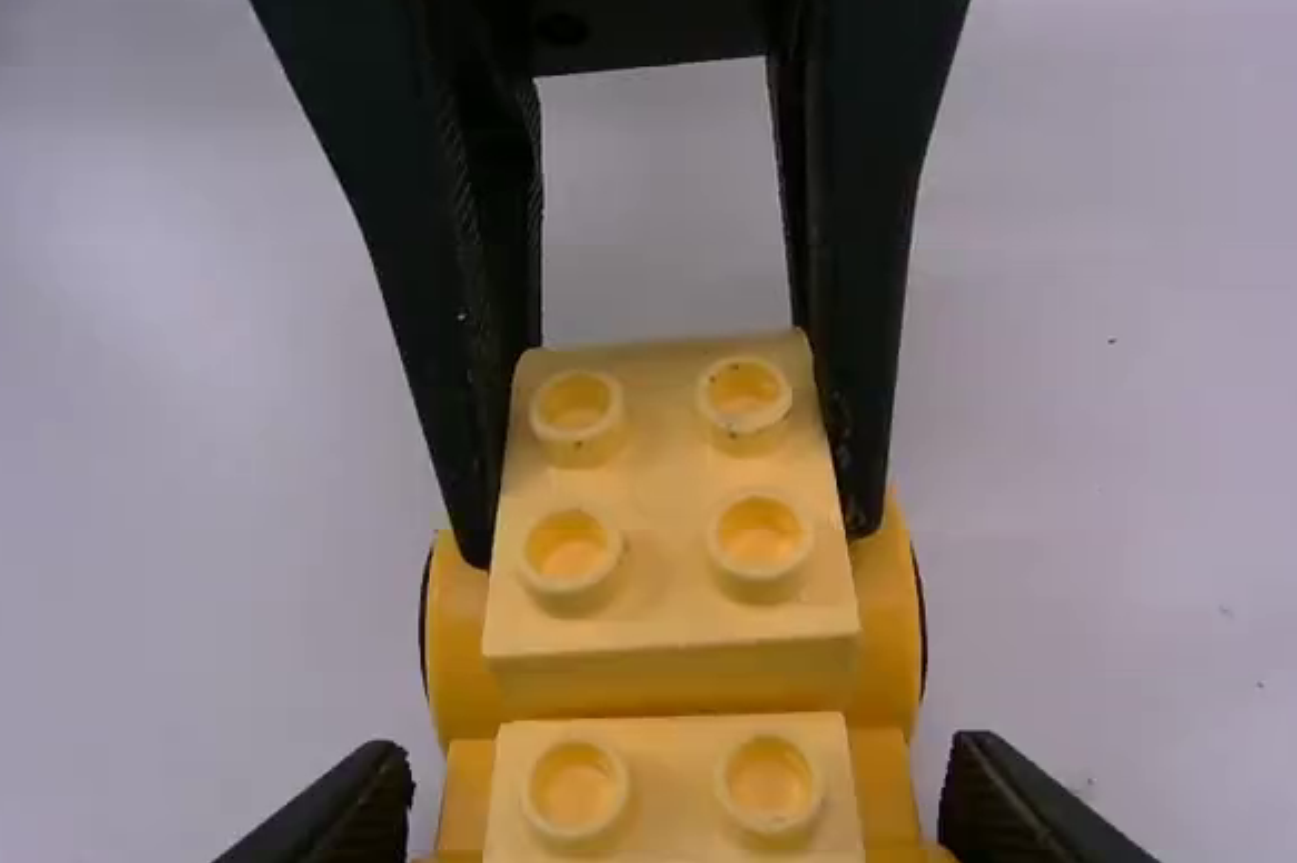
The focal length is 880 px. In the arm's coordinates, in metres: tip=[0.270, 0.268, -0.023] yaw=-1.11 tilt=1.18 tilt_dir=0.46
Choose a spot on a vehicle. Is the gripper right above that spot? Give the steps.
Vehicle: pixel (672, 832)
Spot straight below the gripper: (687, 788)
Gap right in the picture ≈ -0.001 m
Gap up in the picture ≈ -0.013 m
Picture right, in the arm's axes = (cos(yaw), sin(yaw)) = (cos(-1.11), sin(-1.11)) = (0.445, -0.896)
Picture up, in the arm's axes = (-sin(yaw), cos(yaw)) = (0.896, 0.445)
Move = gap right × picture right + gap up × picture up = -0.001 × (0.445, -0.896) + (-0.013) × (0.896, 0.445) = (-0.012, -0.005) m
Goal = tip + move = (0.270, 0.268) + (-0.012, -0.005) = (0.258, 0.263) m
Length of the move = √((-0.012)² + (-0.005)²) = 0.013 m
Lined up (within 0.02 m)? 0.013 < 0.02, so yes
